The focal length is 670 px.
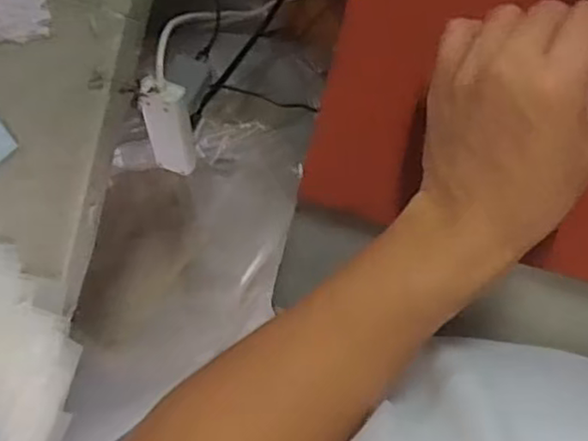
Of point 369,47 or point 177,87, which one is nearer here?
point 369,47

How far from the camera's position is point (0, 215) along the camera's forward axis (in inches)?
22.68

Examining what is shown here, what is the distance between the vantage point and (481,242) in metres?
0.305

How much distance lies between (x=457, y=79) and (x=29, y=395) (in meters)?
0.458

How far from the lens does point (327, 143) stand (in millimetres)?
392

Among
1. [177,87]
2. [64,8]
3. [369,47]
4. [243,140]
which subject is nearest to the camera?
[369,47]

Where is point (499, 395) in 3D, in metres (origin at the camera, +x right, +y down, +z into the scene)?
(0.094, 0.080, 0.298)

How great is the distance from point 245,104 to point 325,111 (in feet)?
2.251

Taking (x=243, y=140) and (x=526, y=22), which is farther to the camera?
(x=243, y=140)

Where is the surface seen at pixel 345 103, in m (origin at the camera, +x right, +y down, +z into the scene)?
(0.031, -0.069, 0.390)

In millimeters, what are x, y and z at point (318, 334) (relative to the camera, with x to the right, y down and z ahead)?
(12, 53, 312)

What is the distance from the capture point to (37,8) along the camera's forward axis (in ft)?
1.787

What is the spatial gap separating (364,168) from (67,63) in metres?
0.276

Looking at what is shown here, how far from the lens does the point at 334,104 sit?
1.276 feet

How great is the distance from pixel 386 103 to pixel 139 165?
24.54 inches

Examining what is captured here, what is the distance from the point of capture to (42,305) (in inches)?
22.66

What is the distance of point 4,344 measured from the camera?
0.581 metres

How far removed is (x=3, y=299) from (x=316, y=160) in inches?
12.98

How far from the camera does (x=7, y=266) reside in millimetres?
577

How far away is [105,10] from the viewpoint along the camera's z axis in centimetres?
53.7

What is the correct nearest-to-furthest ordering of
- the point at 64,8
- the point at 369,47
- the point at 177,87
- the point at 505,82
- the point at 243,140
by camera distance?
the point at 505,82
the point at 369,47
the point at 64,8
the point at 177,87
the point at 243,140

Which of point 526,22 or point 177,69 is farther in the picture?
point 177,69

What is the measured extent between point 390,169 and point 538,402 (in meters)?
0.162
